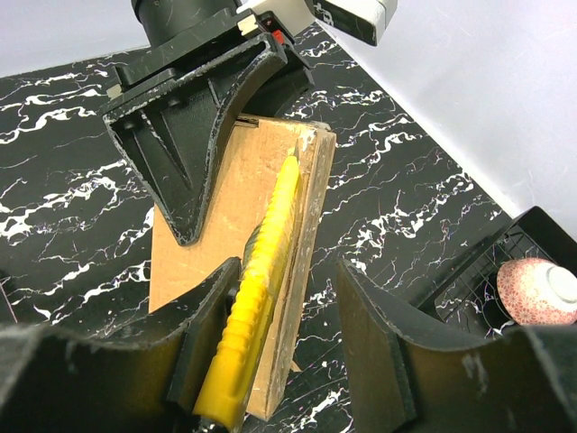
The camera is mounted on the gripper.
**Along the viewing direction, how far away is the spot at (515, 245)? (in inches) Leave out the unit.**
23.0

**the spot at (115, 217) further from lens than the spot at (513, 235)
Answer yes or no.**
no

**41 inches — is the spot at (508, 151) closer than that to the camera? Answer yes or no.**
yes

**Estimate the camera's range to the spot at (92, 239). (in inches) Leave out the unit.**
17.2

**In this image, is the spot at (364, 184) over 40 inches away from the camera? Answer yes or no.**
no

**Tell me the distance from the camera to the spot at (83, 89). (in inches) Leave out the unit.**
21.5

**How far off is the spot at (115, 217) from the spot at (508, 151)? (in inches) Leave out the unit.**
24.6

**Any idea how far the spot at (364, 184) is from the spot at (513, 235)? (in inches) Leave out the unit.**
10.5

